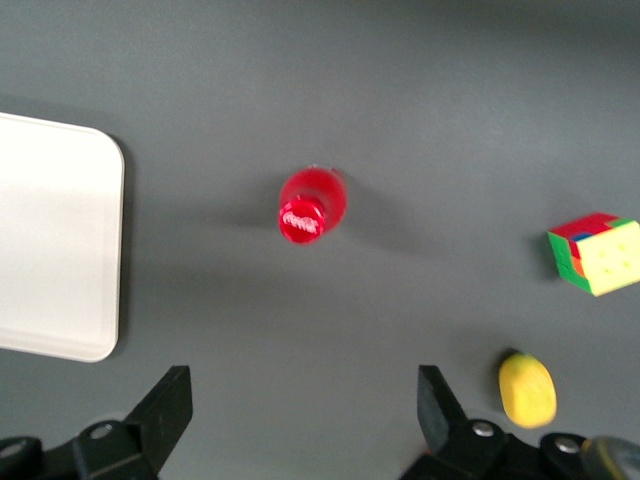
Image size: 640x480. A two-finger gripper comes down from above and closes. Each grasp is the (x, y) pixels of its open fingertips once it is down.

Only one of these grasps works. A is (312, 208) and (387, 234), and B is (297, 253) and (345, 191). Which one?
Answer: B

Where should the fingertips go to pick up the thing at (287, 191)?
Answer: [[271, 184], [344, 220]]

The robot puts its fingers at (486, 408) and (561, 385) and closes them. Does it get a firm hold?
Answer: Yes

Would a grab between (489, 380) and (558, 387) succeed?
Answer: Yes

